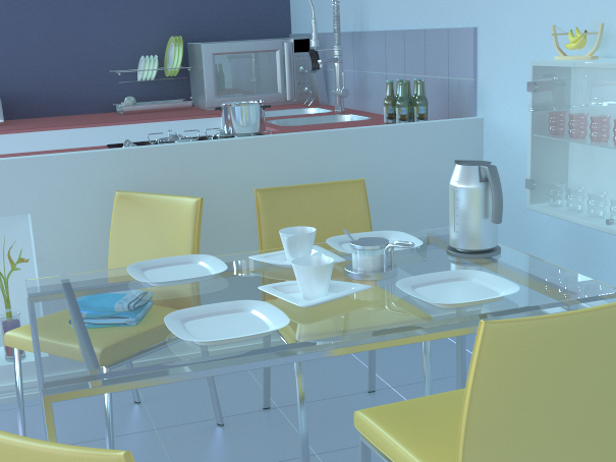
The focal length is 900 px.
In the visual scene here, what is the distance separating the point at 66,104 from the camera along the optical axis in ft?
16.3

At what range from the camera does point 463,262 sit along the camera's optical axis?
2.16m

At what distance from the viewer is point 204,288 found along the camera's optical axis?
2.04 meters

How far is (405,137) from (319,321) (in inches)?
62.9

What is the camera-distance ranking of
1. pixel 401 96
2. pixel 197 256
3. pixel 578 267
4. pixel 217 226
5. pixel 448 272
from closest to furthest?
pixel 448 272, pixel 197 256, pixel 578 267, pixel 217 226, pixel 401 96

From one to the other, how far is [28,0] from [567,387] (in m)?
4.09

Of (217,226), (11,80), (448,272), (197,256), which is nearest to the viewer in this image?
(448,272)

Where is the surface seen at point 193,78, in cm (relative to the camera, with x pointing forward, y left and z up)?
(503, 63, 84)

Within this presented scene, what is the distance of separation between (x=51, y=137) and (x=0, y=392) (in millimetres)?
1775

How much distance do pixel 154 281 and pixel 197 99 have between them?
10.0 feet

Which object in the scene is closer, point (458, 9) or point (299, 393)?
point (299, 393)

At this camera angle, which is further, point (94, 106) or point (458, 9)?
point (94, 106)

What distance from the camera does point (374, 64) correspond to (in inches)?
165

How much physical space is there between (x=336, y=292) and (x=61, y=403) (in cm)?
138

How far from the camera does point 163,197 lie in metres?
2.65

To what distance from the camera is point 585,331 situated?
1444 mm

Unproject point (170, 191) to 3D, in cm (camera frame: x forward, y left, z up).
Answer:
(300, 46, 13)

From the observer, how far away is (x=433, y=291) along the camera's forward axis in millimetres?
1911

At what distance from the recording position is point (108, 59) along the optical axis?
16.4ft

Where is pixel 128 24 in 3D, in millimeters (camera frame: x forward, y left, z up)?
(4991, 984, 1129)

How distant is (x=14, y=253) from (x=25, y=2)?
2.08 metres

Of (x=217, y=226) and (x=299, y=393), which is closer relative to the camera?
(x=299, y=393)

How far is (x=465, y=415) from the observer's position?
4.80 ft
